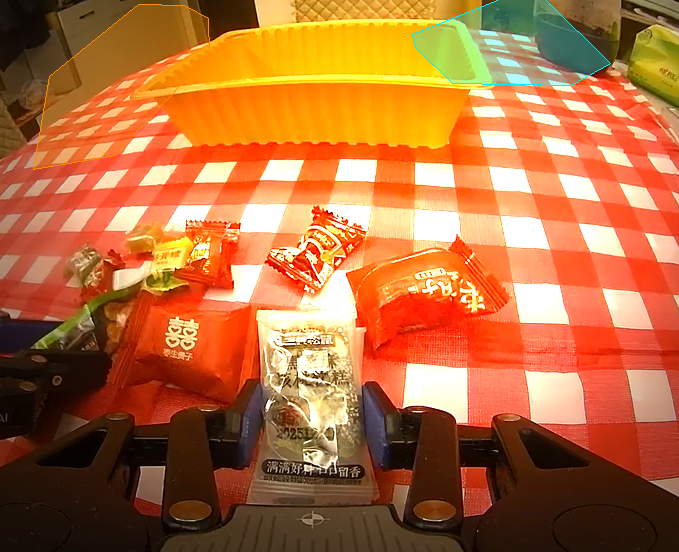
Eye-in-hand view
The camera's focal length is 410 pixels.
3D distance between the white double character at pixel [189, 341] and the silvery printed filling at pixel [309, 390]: 0.066 m
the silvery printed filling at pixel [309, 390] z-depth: 0.134 m
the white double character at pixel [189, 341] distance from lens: 0.169 m
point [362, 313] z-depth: 0.185 m
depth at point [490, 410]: 0.160 m
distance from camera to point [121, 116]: 0.434 m
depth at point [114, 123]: 0.416 m
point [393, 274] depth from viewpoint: 0.179 m
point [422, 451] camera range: 0.076 m
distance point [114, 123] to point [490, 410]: 0.479 m
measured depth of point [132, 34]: 2.145 m
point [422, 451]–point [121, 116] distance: 0.513 m
